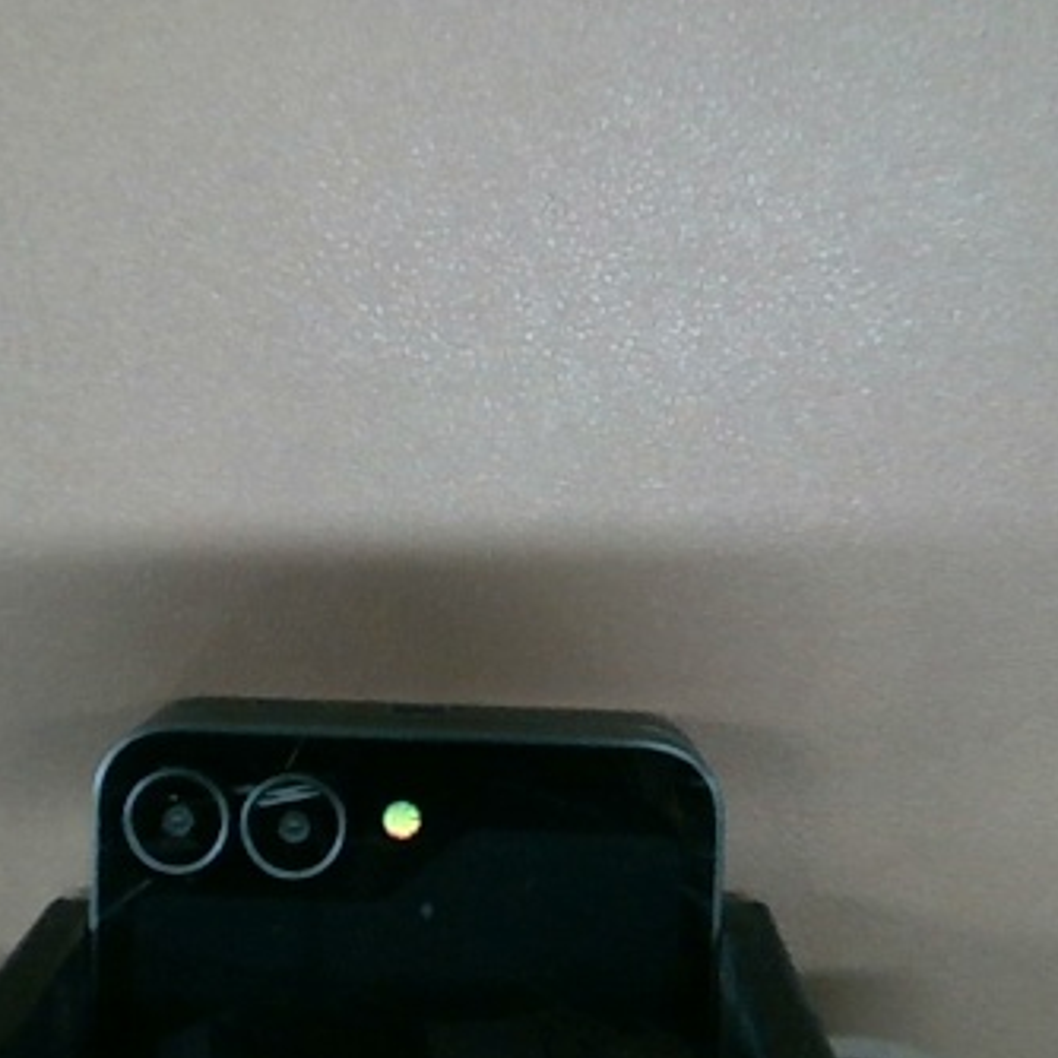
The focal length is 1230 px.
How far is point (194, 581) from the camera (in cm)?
15.2
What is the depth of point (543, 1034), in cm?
13.5
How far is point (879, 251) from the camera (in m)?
0.149
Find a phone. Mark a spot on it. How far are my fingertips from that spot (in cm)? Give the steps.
Where the fingertips would meet: at (408, 949), depth ~ 16.4 cm
Phone: at (407, 932), depth ~ 13.5 cm
Ahead = object depth - fingertip depth = 13.5 - 16.4 = -2.9 cm
Right of the fingertips ~ 0.2 cm
Down from the fingertips ~ -1.3 cm
Straight-line distance = sqrt(ahead**2 + right**2 + down**2) = sqrt((-2.9)**2 + 0.2**2 + (-1.3)**2) = 3.2 cm
